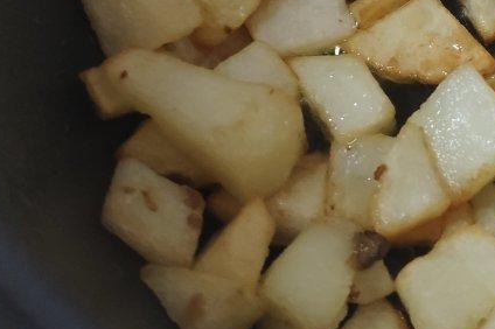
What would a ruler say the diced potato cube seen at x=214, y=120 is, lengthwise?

About 4.4 centimetres

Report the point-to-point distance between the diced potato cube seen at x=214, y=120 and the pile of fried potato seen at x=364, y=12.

About 5.9 centimetres

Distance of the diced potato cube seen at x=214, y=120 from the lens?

About 29.4 centimetres

